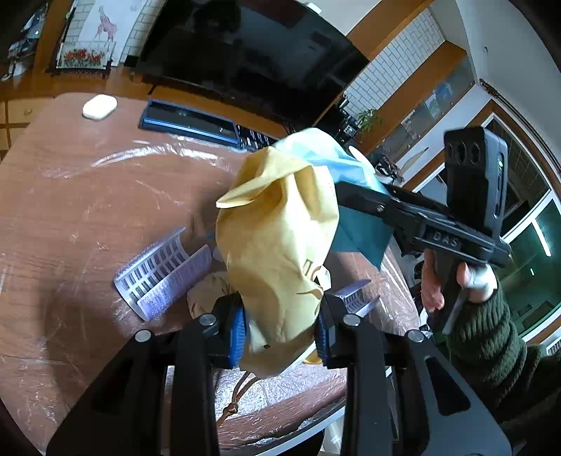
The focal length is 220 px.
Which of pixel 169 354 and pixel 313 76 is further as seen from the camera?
pixel 313 76

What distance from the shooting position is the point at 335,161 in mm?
148

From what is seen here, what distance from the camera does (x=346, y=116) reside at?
143.3 centimetres

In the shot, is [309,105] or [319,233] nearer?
[319,233]

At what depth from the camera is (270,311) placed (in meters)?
0.09

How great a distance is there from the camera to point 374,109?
1801 mm

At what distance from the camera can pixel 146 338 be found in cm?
6.3

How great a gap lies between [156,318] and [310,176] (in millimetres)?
146

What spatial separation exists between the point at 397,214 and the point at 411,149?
8.590 feet

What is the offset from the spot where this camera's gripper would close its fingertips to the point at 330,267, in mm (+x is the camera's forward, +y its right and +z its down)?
(158, 72, 18)

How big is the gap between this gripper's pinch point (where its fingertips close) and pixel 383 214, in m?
0.08

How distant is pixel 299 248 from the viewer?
0.277ft

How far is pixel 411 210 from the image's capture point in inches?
4.86

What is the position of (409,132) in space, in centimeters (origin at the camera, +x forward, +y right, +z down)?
(194.1, 148.3, -109.8)

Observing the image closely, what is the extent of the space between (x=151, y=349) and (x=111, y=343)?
0.300ft

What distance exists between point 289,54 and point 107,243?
4.219 ft

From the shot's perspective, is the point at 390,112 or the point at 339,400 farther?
the point at 390,112

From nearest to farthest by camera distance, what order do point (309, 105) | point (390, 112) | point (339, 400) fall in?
1. point (339, 400)
2. point (309, 105)
3. point (390, 112)

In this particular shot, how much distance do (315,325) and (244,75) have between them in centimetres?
128.3

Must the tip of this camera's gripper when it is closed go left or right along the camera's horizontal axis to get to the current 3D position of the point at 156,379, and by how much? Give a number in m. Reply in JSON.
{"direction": "left", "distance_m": 0.042}

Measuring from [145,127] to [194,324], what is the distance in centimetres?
27.5

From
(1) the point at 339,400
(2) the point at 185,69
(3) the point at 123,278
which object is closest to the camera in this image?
(3) the point at 123,278

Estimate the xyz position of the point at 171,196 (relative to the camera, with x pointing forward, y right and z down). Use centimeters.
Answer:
(20.5, -11.2, -3.4)

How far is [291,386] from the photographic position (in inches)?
6.27

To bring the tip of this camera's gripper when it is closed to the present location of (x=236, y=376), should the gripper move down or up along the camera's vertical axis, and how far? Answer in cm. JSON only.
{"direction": "down", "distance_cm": 8.3}

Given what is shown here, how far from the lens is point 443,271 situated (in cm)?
14.9

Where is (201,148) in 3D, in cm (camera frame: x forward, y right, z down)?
(27.7, -10.9, -11.5)
